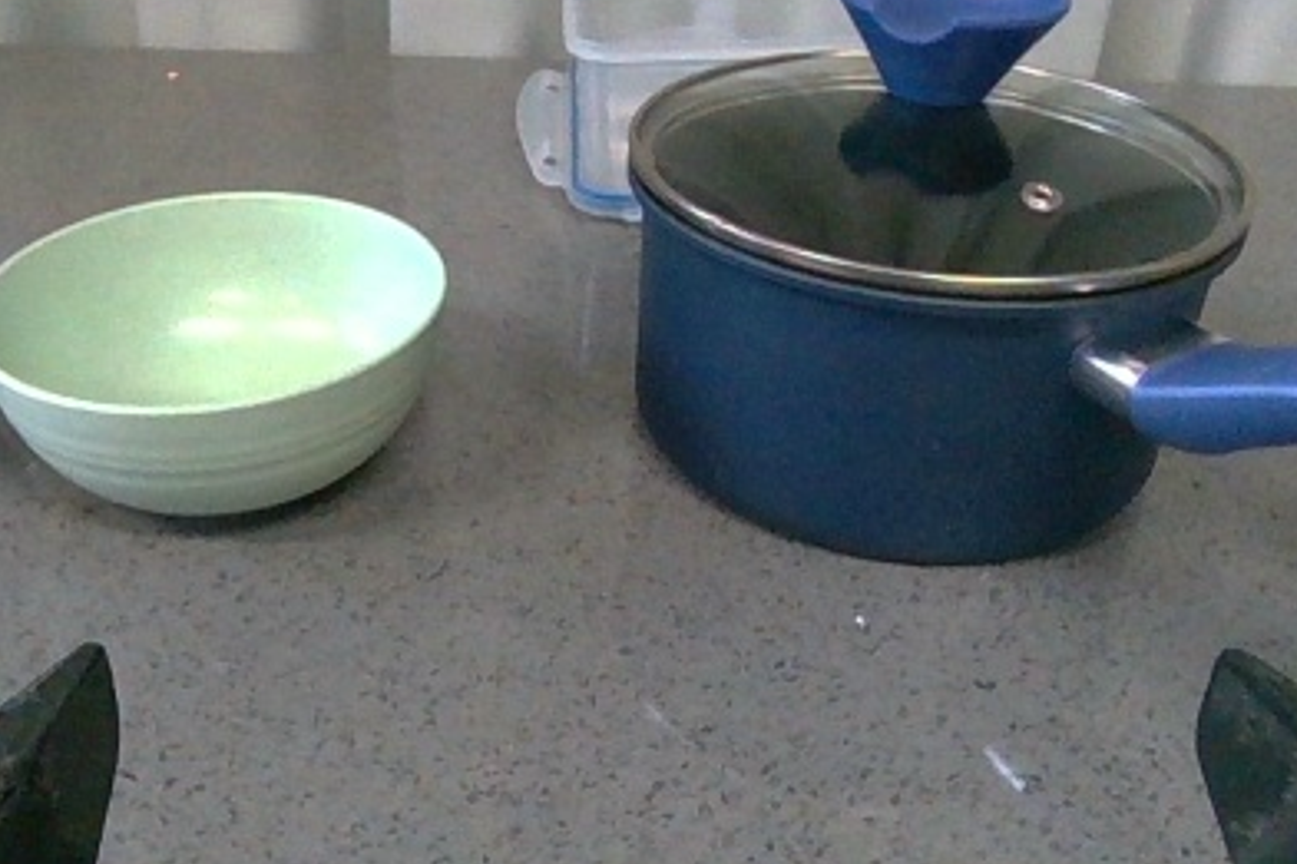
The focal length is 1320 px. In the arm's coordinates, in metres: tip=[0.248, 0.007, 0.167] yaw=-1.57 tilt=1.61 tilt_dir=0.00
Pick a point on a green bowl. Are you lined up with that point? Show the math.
Green bowl: at (203, 352)
Spot straight below the gripper: below the image
Error right in the image ≈ -0.116 m
Error up in the image ≈ 0.303 m
Image right, in the arm's axes = (cos(yaw), sin(yaw)) = (cos(-1.57), sin(-1.57)) = (0.001, -1.000)
Image up, in the arm's axes = (-sin(yaw), cos(yaw)) = (1.000, 0.001)
Move = error right * image right + error up * image up = -0.116 * (0.001, -1.000) + 0.303 * (1.000, 0.001) = (0.303, 0.116) m
Target = tip + move = (0.248, 0.007) + (0.303, 0.116) = (0.551, 0.123) m
Length of the move = sqrt(0.303^2 + 0.116^2) = 0.324 m
Lined up (within 0.02 m)? 0.324 >= 0.02, so no
